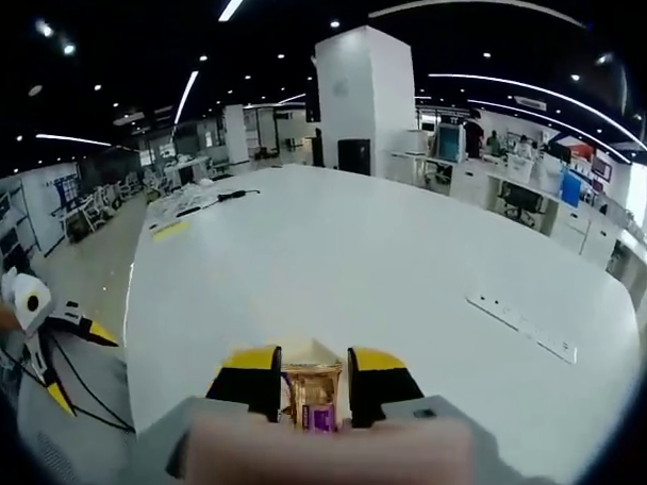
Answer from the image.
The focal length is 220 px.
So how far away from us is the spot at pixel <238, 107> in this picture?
5.50 m
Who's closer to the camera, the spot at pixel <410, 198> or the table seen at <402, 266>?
the table seen at <402, 266>
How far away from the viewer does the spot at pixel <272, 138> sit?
6.06 m
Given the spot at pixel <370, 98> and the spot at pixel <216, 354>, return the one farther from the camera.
the spot at pixel <370, 98>
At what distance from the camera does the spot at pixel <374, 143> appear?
2.56 m
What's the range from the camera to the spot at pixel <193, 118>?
5.09 m
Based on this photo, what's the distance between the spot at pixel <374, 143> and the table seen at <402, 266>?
2.51 m
